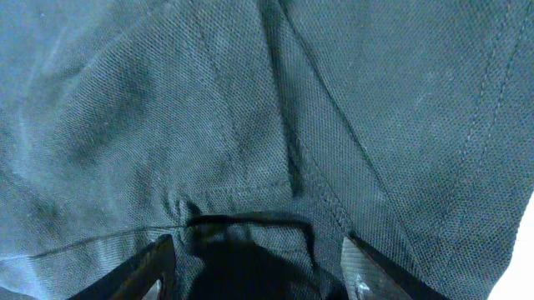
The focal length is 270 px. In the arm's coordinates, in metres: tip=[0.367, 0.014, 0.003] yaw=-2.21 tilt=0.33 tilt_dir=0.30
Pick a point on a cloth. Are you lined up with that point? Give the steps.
Cloth: pixel (330, 112)
Going straight down, the gripper lands at: (268, 238)
Offset right in the picture ≈ 0.019 m
Offset up in the picture ≈ 0.048 m
Picture right, in the arm's axes = (cos(yaw), sin(yaw)) = (cos(-2.21), sin(-2.21)) = (-0.597, -0.803)
Picture up, in the arm's axes = (-sin(yaw), cos(yaw)) = (0.803, -0.597)
Move = offset right × picture right + offset up × picture up = 0.019 × (-0.597, -0.803) + 0.048 × (0.803, -0.597) = (0.027, -0.044) m
Target = tip + move = (0.367, 0.014) + (0.027, -0.044) = (0.394, -0.030) m
Distance to move = √(0.027² + (-0.044)²) = 0.052 m
Lined up (within 0.02 m)? 0.052 ≥ 0.02, so no
